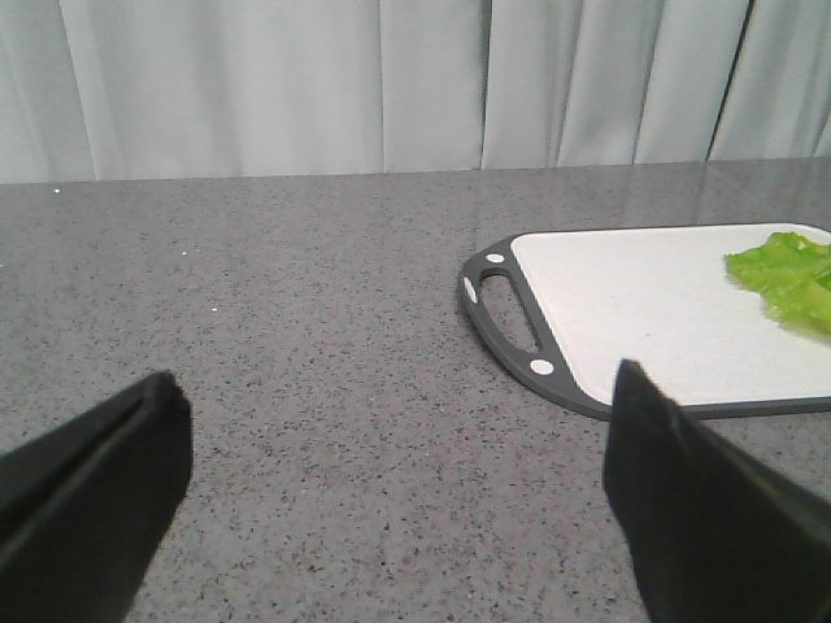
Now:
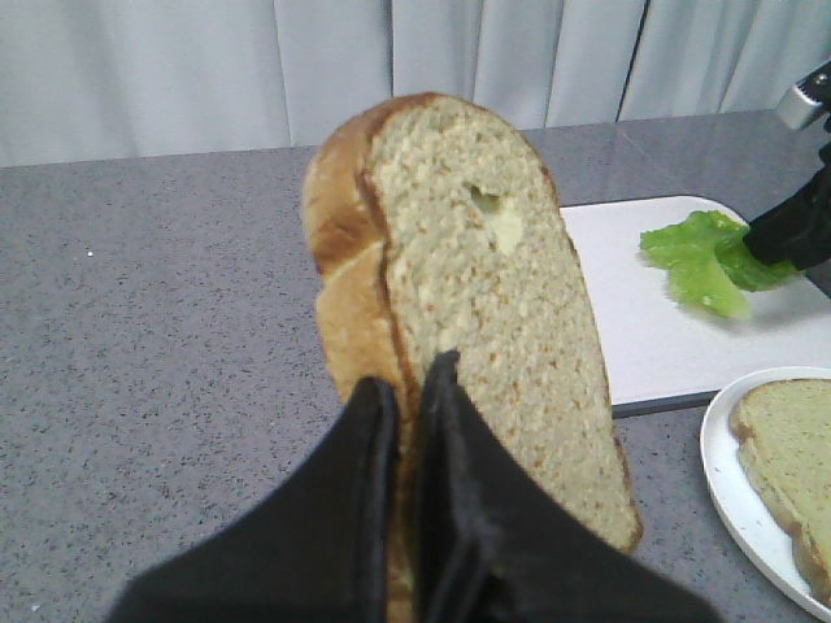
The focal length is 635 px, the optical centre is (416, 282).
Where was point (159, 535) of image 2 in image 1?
[261, 488]
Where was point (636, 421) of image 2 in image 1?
[756, 421]
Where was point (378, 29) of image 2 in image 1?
[475, 61]
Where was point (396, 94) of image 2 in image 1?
[488, 123]
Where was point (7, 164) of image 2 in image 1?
[123, 177]
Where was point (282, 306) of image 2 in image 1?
[378, 301]
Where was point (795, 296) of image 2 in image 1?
out of view
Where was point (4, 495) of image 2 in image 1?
hidden
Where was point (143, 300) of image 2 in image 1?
[246, 289]
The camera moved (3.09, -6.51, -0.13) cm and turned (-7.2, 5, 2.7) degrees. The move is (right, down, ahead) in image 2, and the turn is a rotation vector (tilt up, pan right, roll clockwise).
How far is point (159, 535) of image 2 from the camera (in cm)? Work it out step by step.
Same point in image 1: (261, 488)
Lens distortion: small
Without the rotation = (261, 488) rotated by (7.2, -5, -2.7) degrees = (215, 415)
Parallax in y = 415 - 535 = -120 px
Pixels from centre = 415 - 282 = 133 px
Depth = (focal length * move down - pixels from centre * move ahead) / parallax = (635 * (-6.51) - 133 * (-0.13)) / (-120) = (-4133.85 - (-17.29)) / (-120) = -4116.56 / (-120) = 34.3 cm
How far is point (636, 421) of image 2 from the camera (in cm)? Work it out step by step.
Same point in image 1: (756, 421)
Lens distortion: small
Without the rotation = (756, 421) rotated by (7.2, -5, -2.7) degrees = (687, 321)
Parallax in y = 321 - 421 = -100 px
Pixels from centre = 321 - 282 = 39 px
Depth = (focal length * move down - pixels from centre * move ahead) / parallax = (635 * (-6.51) - 39 * (-0.13)) / (-100) = (-4133.85 - (-5.07)) / (-100) = -4128.78 / (-100) = 41.3 cm
